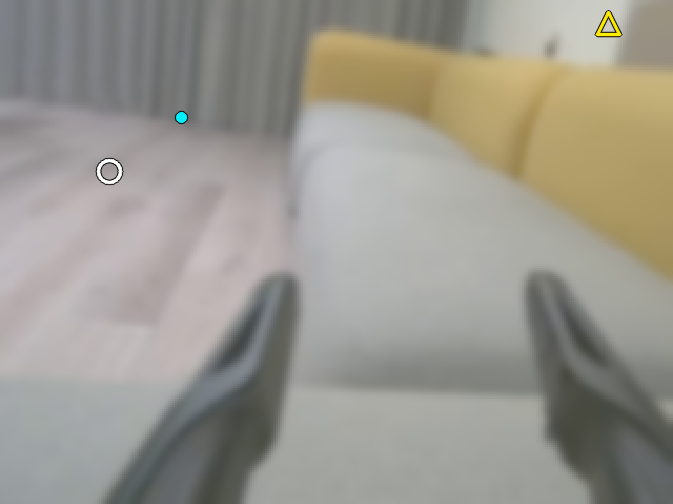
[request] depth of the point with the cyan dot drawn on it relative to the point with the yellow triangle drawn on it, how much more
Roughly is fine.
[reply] ~1.8 m
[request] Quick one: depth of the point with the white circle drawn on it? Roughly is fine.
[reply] ~2.3 m
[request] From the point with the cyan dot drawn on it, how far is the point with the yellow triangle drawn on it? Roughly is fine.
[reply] ~2.6 m
